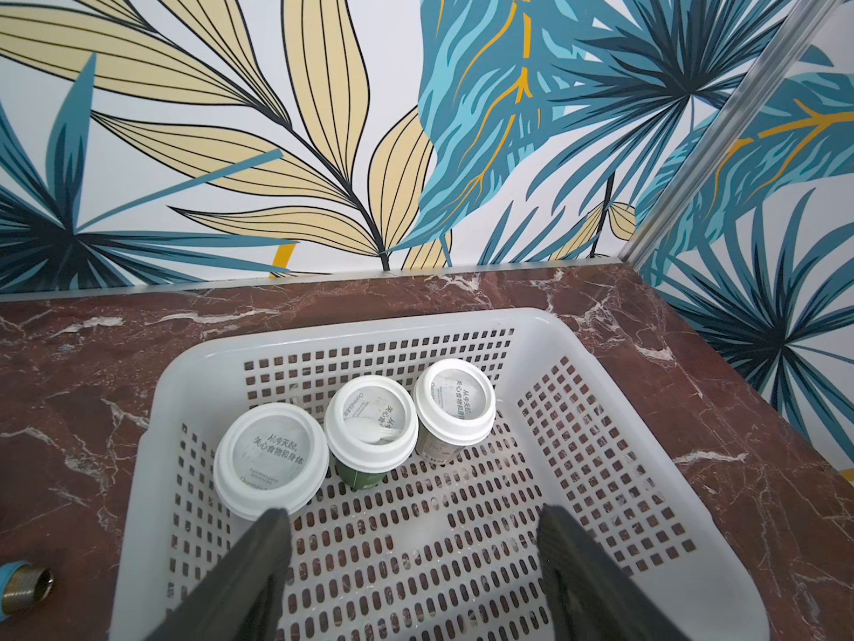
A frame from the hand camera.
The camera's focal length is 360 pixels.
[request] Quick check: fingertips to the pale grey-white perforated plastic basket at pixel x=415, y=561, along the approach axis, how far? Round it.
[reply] Approximately 0.11 meters.
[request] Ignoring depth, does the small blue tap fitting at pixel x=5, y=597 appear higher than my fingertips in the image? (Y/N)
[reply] N.
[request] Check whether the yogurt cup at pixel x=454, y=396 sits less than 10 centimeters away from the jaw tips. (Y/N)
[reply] N.
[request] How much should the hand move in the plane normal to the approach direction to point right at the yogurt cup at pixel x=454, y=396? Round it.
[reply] 0.04 meters right / 0.11 meters down.
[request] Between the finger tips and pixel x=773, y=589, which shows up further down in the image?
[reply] Pixel x=773, y=589.
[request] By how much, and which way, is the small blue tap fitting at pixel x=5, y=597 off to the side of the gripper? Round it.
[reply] 0.24 meters left.
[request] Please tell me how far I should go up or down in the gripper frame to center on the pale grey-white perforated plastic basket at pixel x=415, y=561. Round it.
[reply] 0.20 meters down.
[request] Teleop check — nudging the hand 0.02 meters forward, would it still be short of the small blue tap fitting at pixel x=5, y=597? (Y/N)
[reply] Y.
